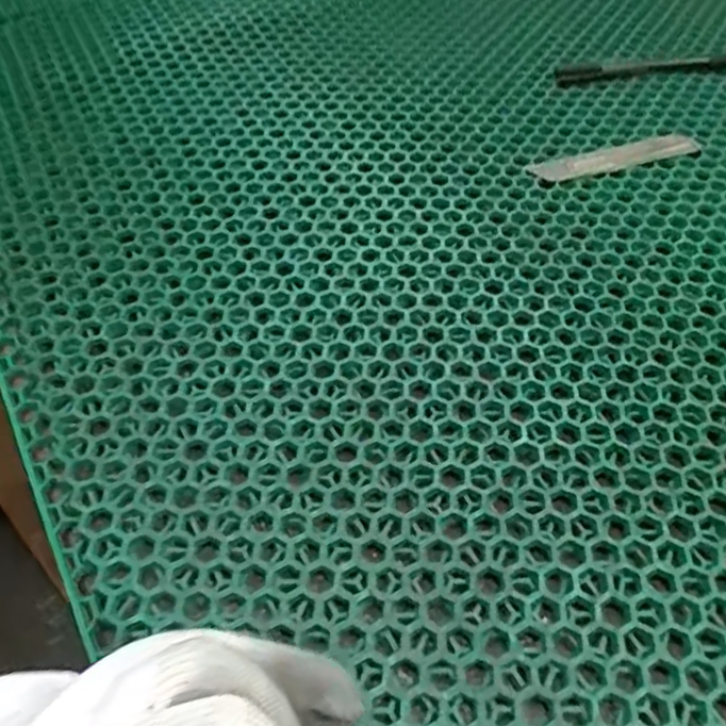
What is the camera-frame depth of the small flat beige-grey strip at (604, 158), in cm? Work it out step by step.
Edge pixels: (534, 177), (696, 140)
True size across the view ~ 9.6 cm
Size in pixels = sqrt((696 - 534)**2 + (177 - 140)**2) = 166 px
Focal length ~ 700 px
Distance from the camera = focal length * true size / size in pixels = 700 * 9.6 / 166 = 40.5 cm
